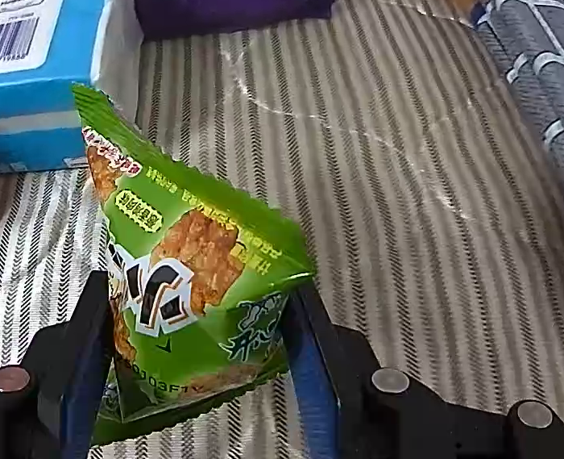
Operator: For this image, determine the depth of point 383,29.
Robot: 10.0 inches
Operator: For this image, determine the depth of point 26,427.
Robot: 2.7 inches
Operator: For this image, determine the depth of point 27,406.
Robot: 2.8 inches
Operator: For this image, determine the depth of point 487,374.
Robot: 6.5 inches
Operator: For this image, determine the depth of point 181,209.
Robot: 3.5 inches
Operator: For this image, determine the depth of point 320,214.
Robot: 7.8 inches
